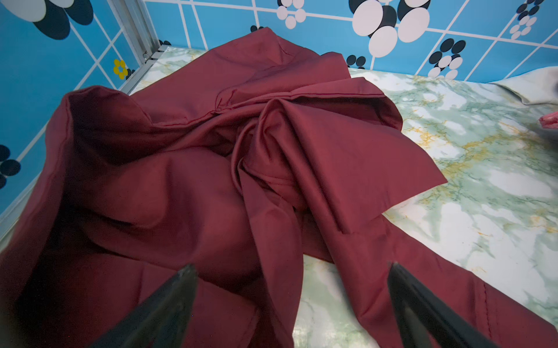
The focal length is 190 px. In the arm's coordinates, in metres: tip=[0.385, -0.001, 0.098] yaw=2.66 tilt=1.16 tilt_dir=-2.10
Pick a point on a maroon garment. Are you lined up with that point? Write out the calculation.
Maroon garment: pixel (211, 180)
Going straight down, the gripper lands at: (276, 301)
Offset right in the picture ≈ -0.056 m
Offset up in the picture ≈ 0.069 m
Picture right, in the arm's axes = (cos(yaw), sin(yaw)) = (cos(2.66), sin(2.66)) = (-0.886, 0.463)
Picture up, in the arm's axes = (-sin(yaw), cos(yaw)) = (-0.463, -0.886)
Move = offset right × picture right + offset up × picture up = -0.056 × (-0.886, 0.463) + 0.069 × (-0.463, -0.886) = (0.018, -0.087) m
Target = tip + move = (0.385, -0.001) + (0.018, -0.087) = (0.403, -0.088) m
Length of the move = √(0.018² + (-0.087)²) = 0.089 m
Lined up (within 0.02 m)? 0.089 ≥ 0.02, so no
